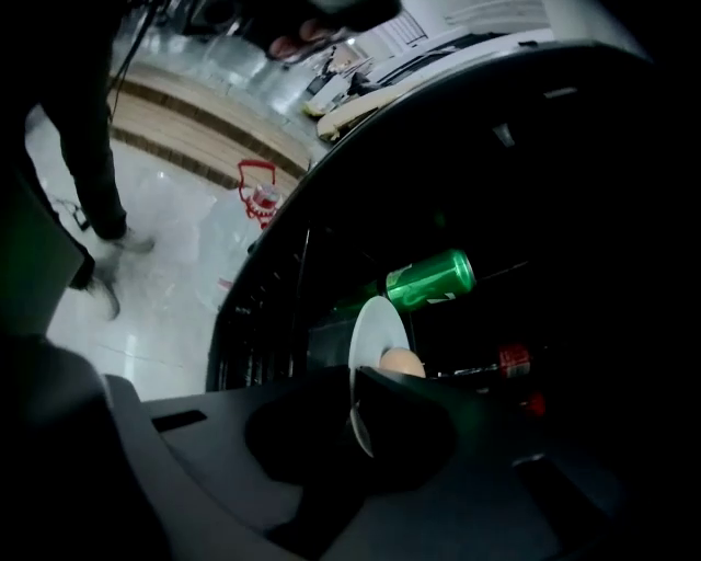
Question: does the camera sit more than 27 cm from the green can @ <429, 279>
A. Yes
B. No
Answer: B.

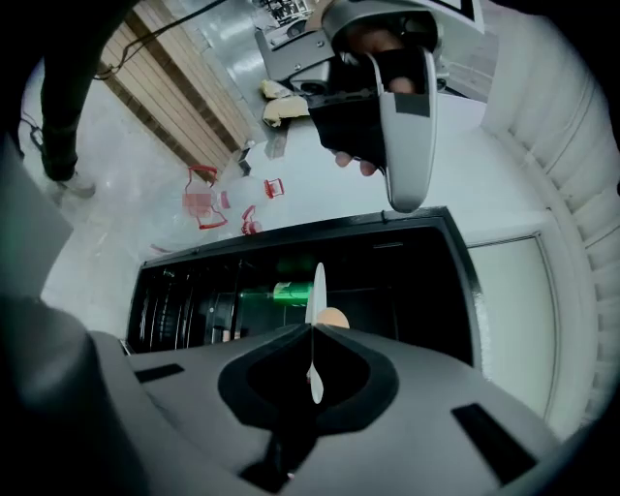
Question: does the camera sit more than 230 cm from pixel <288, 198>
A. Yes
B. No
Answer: B.

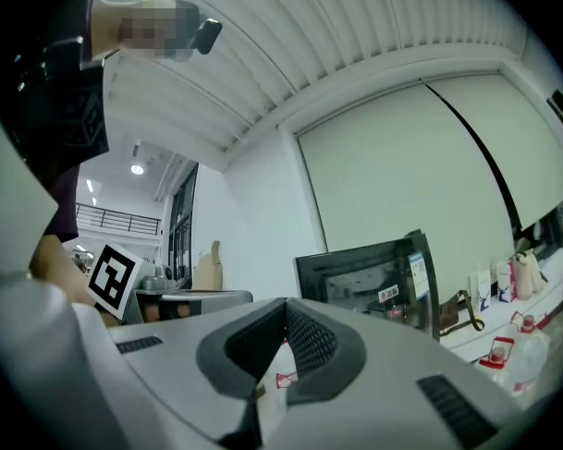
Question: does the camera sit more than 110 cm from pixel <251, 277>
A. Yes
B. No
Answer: A.

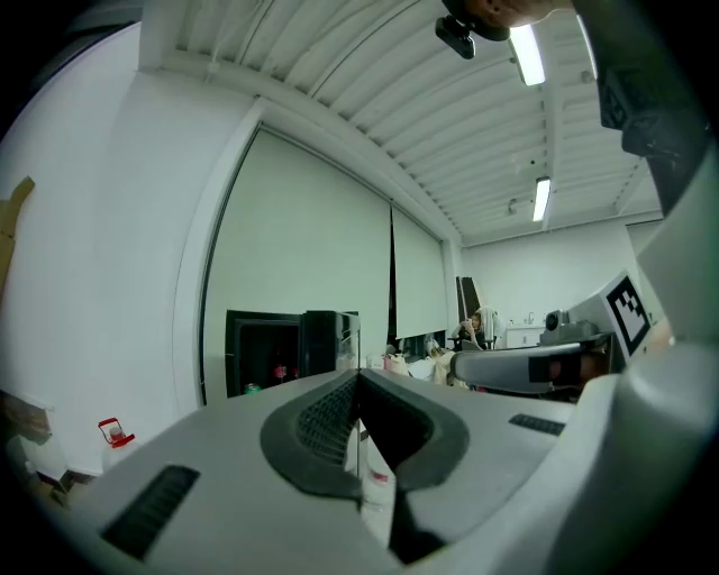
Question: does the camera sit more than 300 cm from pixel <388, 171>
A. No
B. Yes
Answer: A.

